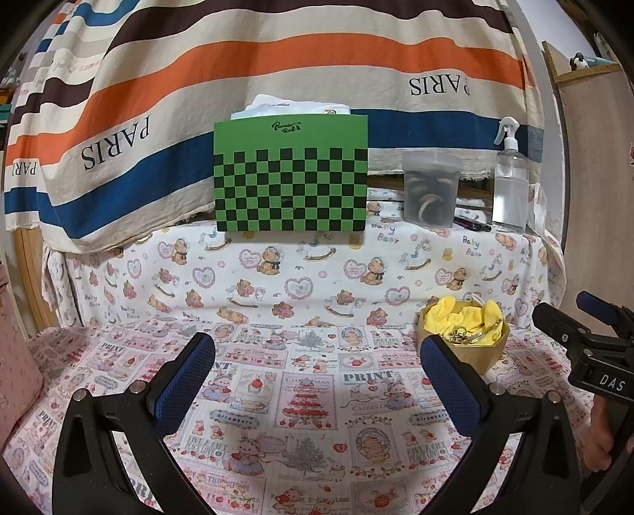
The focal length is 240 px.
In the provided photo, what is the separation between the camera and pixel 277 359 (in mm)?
259

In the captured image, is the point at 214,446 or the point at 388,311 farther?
the point at 388,311

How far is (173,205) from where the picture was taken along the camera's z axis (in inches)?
11.57

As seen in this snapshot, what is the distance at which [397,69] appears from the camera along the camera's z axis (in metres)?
0.288

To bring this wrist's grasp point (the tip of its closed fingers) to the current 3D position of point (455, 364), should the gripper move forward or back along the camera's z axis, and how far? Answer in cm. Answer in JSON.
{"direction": "back", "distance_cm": 5.9}

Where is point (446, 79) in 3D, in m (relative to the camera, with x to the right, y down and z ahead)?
(0.209, -0.294, 0.260)

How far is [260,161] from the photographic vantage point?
24.0 centimetres

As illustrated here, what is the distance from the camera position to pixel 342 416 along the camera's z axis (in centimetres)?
18.3

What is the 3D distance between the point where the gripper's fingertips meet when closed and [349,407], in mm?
118

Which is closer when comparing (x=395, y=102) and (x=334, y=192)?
(x=334, y=192)

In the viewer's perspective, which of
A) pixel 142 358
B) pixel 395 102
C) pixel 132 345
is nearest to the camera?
pixel 142 358

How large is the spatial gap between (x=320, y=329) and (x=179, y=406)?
0.267 m

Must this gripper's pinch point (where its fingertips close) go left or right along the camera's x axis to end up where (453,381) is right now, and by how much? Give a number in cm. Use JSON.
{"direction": "right", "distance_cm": 4.9}

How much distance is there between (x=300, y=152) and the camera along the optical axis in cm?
23.6

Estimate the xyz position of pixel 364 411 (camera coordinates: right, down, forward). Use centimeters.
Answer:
(4.4, 13.3, 18.8)

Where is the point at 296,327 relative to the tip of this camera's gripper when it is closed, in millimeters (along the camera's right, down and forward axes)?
(-25, 51, 195)

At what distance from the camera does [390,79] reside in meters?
0.292

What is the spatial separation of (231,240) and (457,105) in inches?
15.75

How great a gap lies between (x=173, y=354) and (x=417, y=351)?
0.986ft

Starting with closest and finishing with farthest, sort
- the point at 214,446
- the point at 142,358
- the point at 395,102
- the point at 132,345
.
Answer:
the point at 214,446 → the point at 142,358 → the point at 132,345 → the point at 395,102

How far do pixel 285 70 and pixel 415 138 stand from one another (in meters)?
0.237

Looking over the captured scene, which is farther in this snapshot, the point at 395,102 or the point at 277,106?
the point at 395,102

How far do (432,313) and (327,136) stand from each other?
0.832ft

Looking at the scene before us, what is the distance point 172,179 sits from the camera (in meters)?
0.275

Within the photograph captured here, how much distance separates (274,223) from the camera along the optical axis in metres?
0.265

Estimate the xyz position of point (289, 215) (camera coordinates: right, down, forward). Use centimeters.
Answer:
(-2.8, -5.4, 26.2)

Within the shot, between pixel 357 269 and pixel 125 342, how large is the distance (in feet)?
1.128
